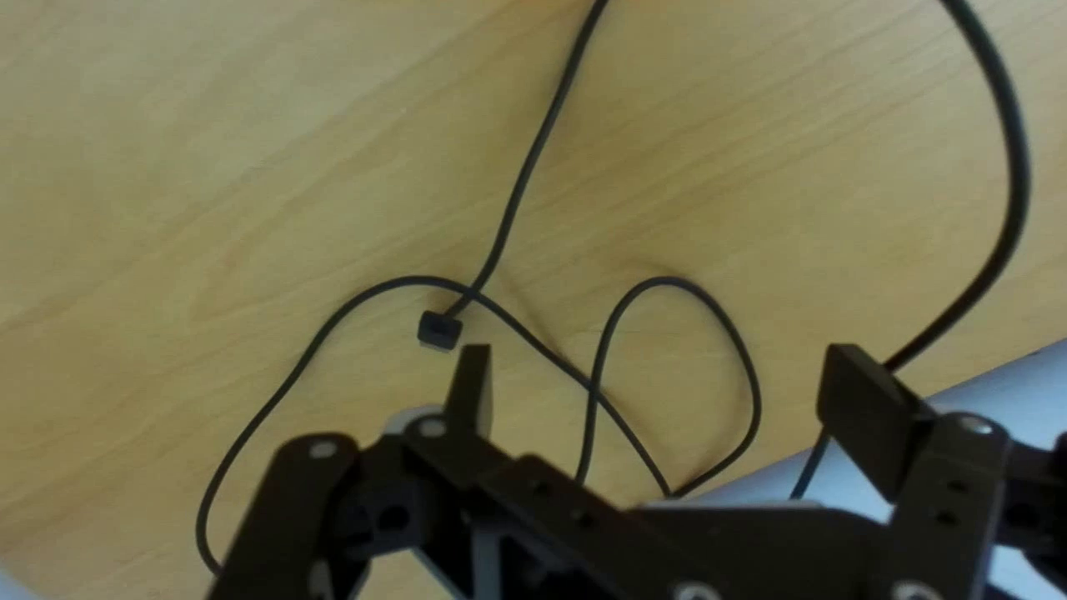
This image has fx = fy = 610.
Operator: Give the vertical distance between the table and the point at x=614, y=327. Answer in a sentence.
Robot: Relative to the table, the height of the point at x=614, y=327 is 0.000 m.
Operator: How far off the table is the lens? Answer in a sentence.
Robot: The camera is 0.209 m above the table.
